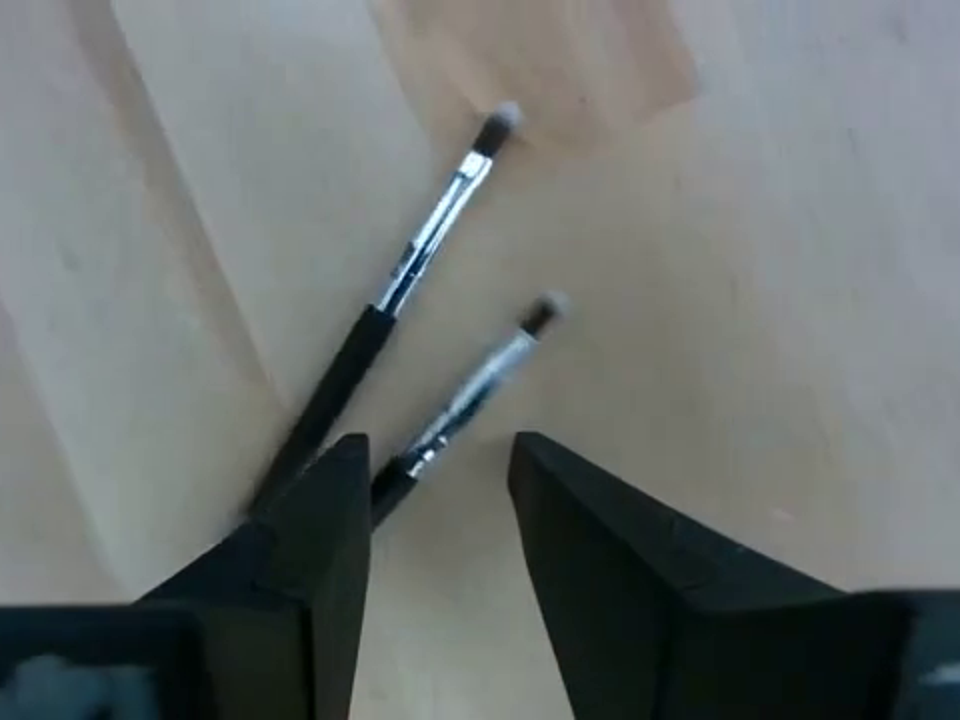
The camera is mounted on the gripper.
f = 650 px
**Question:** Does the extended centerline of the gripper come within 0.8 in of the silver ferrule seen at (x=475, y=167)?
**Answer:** nope

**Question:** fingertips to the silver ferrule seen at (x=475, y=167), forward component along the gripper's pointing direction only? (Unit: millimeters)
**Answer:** 15 mm or so.

